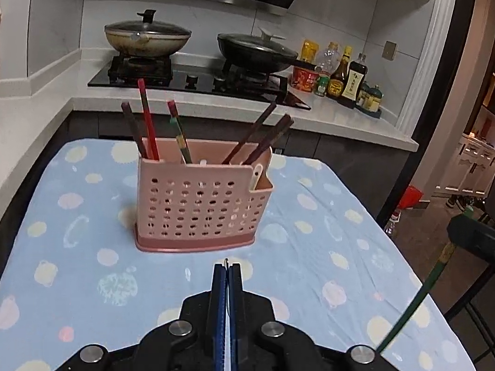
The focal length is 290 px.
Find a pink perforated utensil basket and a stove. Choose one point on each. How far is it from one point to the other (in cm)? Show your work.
Pink perforated utensil basket: at (197, 206), depth ≈ 36.3 cm
Stove: at (233, 82), depth ≈ 101.2 cm
Gap in the image plane ≈ 44.3 cm
Depth gap = 101.2 - 36.3 = 64.9 cm
Straight-line distance = √(gap in the image plane² + depth gap²) = √(44.3² + 64.9²) = 78.6 cm
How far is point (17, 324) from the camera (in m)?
0.24
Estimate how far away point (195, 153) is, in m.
0.39
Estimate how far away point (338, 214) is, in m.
0.57
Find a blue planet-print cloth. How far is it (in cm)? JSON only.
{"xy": [77, 284], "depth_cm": 30.8}
